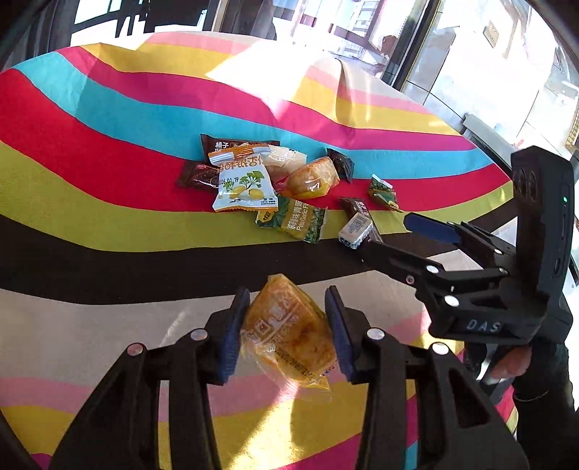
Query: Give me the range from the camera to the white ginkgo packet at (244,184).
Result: Its depth is about 0.190 meters.
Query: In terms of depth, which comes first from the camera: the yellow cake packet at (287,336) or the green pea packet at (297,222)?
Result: I'd say the yellow cake packet.
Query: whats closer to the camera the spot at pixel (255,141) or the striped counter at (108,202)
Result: Should be the striped counter at (108,202).
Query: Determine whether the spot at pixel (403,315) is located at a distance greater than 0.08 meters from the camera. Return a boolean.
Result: true
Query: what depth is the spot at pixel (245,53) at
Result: 0.206 meters from the camera.
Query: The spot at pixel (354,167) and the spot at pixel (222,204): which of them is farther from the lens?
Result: Farther: the spot at pixel (354,167)
